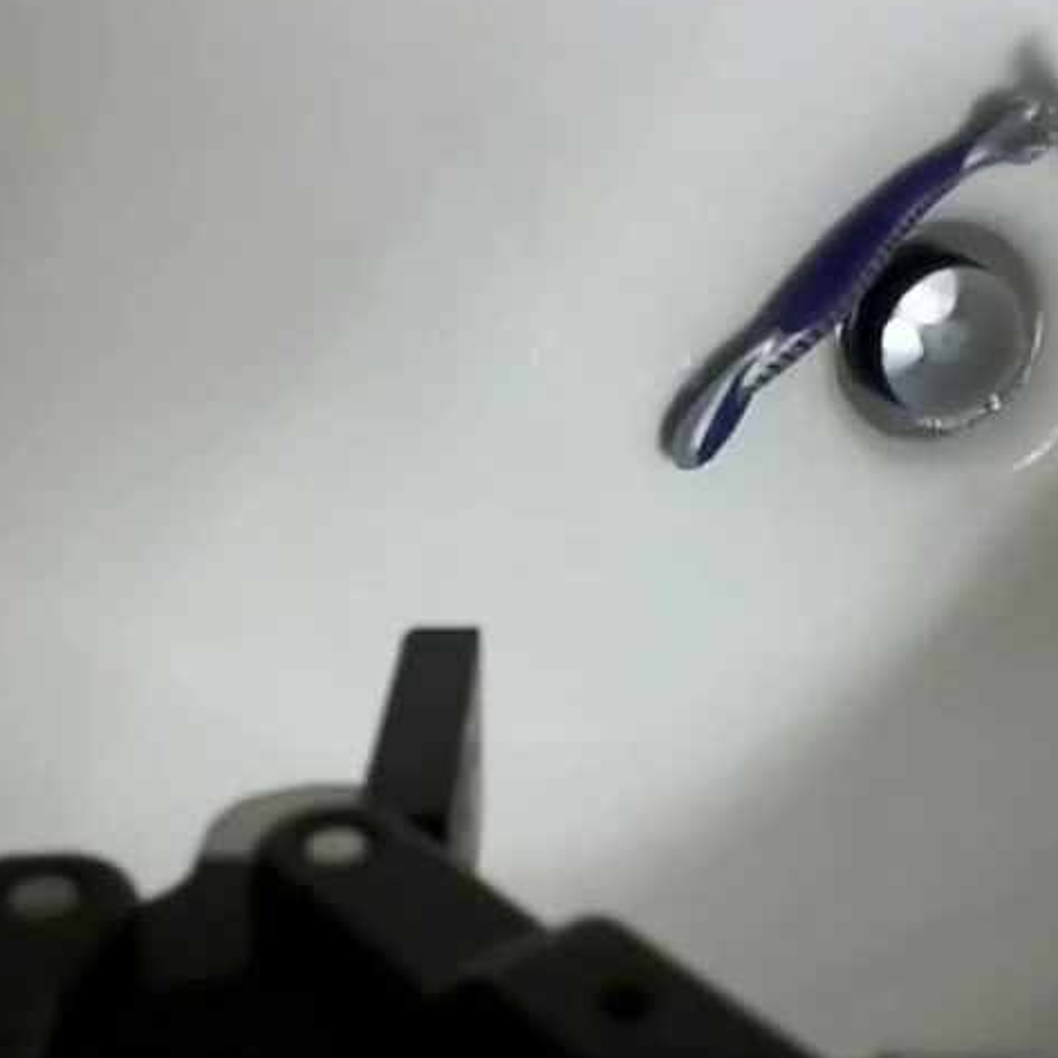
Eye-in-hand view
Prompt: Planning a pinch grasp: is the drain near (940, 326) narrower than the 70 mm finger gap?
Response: Yep.

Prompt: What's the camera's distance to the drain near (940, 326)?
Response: I'd say 15.0 in.

